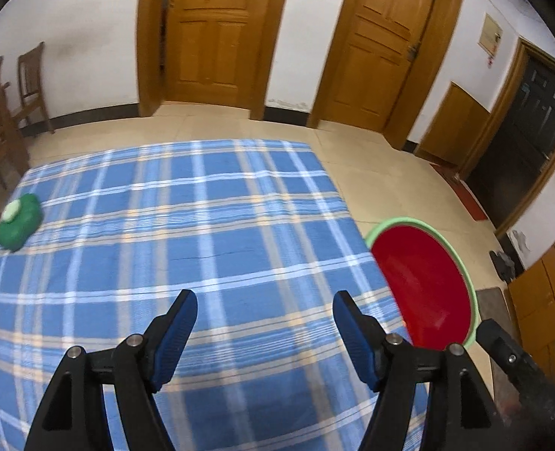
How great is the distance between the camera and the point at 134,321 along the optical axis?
162mm

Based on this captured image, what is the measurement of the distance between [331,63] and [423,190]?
116.8cm

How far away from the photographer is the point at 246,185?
298 millimetres

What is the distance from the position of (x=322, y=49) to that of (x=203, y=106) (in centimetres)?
105.5

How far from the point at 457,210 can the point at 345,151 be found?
109.9 centimetres

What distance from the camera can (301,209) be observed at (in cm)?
28.9

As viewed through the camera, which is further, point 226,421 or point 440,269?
point 440,269

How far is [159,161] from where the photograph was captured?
30.0cm

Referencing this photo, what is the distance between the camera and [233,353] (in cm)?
16.6

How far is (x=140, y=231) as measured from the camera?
0.22 m

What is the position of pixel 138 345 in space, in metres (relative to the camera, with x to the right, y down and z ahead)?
(-0.049, 0.042, 0.063)

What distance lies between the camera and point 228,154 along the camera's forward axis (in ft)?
1.11

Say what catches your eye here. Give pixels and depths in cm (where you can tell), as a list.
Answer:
- white cap (11, 210)
- blue checked cloth (203, 225): 24.4 cm

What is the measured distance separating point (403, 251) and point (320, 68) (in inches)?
59.57

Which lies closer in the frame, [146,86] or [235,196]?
[235,196]

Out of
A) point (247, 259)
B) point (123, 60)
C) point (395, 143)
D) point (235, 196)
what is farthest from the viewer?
point (395, 143)

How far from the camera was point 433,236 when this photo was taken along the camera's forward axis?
0.35m

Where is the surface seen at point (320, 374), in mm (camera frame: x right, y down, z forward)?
(38, 126, 165)
